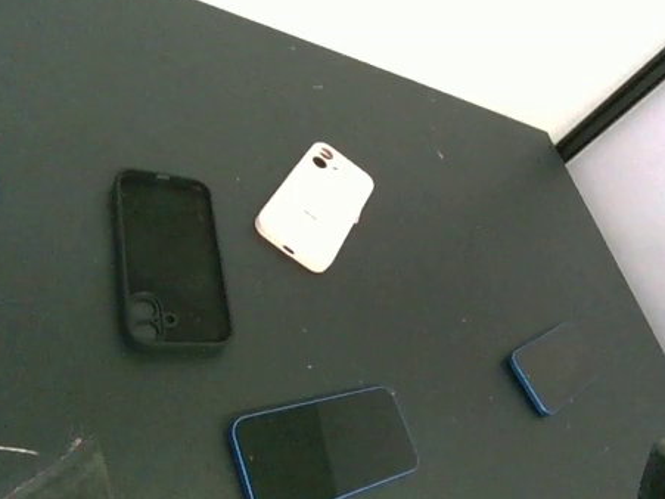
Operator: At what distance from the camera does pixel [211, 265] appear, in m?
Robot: It's 0.455 m away.
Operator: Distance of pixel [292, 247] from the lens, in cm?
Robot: Its depth is about 50.2 cm.
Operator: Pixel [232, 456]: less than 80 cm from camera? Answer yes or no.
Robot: Yes.
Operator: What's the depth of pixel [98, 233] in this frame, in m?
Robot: Looks like 0.424 m.
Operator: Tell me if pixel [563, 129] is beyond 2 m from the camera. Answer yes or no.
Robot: No.
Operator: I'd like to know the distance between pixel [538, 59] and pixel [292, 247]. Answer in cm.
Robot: 56.4 cm
